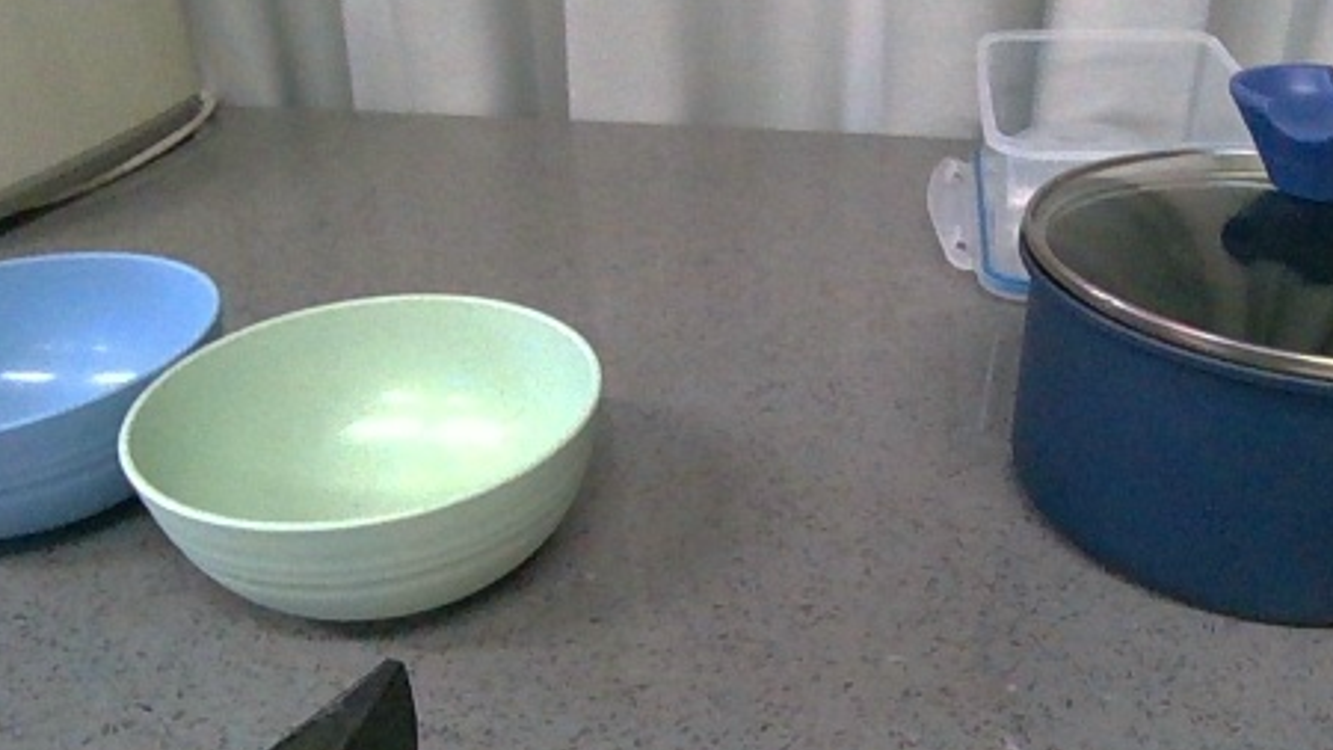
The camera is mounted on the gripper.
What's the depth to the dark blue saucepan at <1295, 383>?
About 0.301 metres.
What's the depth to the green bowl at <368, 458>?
About 0.406 metres.
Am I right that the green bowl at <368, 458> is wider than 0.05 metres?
Yes.
